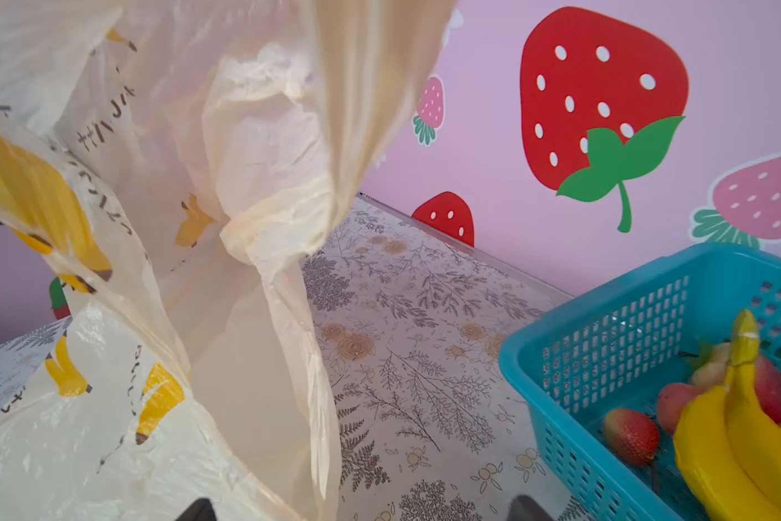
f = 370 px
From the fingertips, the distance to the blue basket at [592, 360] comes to 30.6cm.
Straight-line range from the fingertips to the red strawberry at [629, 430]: 29.5cm.
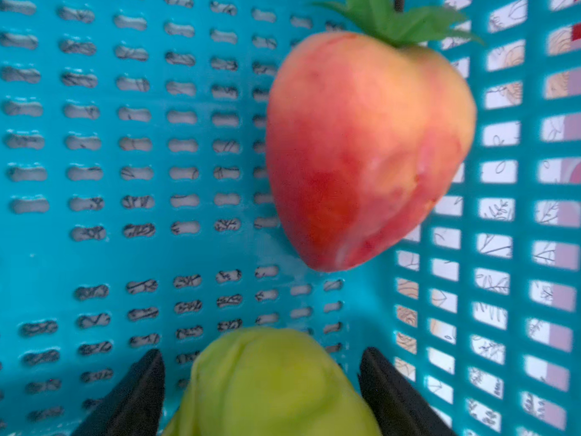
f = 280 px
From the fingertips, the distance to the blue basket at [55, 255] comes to 7.4cm.
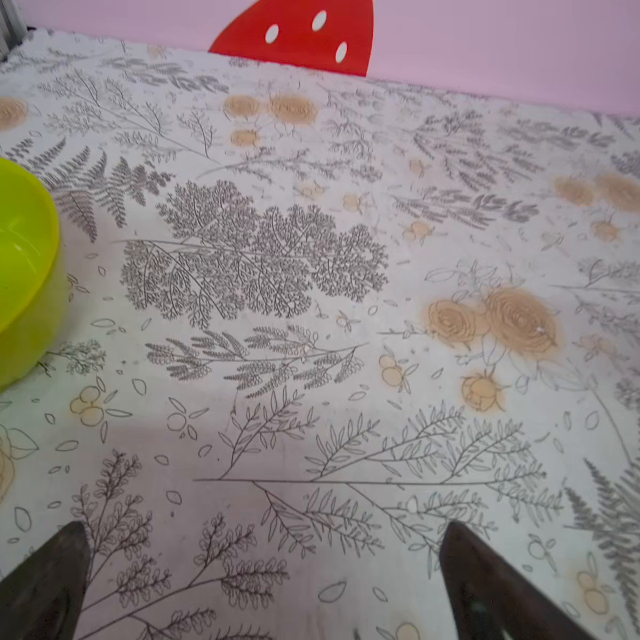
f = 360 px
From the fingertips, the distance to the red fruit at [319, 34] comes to 40.2cm.
